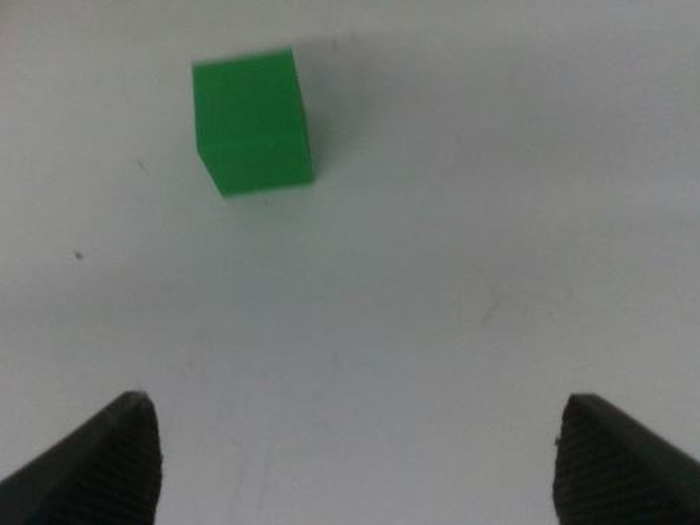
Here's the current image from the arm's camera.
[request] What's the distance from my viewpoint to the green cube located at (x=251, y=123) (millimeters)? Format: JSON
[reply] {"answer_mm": 317}
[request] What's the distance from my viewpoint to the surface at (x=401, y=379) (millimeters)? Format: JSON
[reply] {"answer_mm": 317}
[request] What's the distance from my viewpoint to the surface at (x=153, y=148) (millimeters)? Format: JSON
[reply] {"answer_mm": 366}
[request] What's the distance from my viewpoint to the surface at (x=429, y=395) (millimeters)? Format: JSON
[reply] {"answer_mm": 314}
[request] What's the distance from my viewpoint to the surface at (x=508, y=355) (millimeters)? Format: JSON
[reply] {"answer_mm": 319}
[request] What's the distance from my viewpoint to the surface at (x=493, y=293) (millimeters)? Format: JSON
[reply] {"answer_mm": 330}
